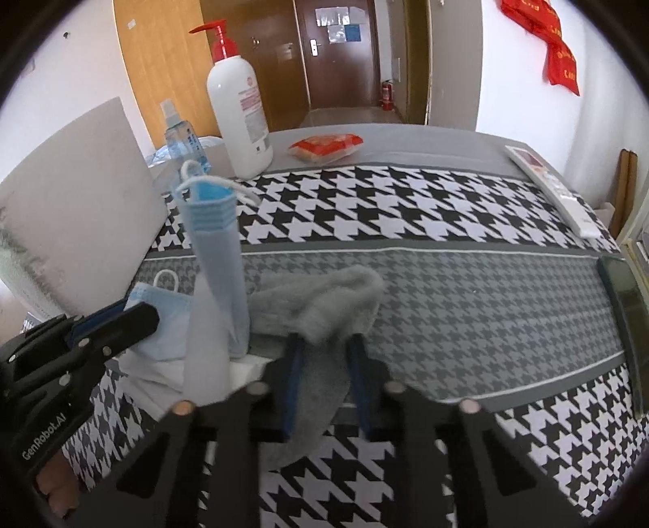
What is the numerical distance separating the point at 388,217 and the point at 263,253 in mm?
103

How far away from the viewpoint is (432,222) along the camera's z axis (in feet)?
0.60

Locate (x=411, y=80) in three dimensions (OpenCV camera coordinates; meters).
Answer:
(0.845, -1.921, 1.764)

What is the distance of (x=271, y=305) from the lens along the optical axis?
0.14 meters

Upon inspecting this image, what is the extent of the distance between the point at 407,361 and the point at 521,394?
0.07 meters

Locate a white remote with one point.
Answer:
(556,191)

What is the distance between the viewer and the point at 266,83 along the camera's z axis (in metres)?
1.48

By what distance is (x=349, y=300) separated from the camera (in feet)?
0.41

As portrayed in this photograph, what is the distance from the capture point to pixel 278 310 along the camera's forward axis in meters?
0.14

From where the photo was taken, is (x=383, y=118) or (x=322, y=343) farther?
(x=383, y=118)

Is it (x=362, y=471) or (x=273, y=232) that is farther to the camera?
(x=273, y=232)

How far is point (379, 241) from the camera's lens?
0.577ft

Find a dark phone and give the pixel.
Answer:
(625, 293)

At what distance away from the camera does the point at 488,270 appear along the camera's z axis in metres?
0.15

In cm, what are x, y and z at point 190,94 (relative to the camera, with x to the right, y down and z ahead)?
(-72.2, -97.5, 91.9)

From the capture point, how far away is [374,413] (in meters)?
0.07

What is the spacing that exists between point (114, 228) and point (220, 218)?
0.550 feet

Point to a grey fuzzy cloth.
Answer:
[321,301]

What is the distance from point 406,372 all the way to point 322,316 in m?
0.05

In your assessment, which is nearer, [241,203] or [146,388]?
[146,388]
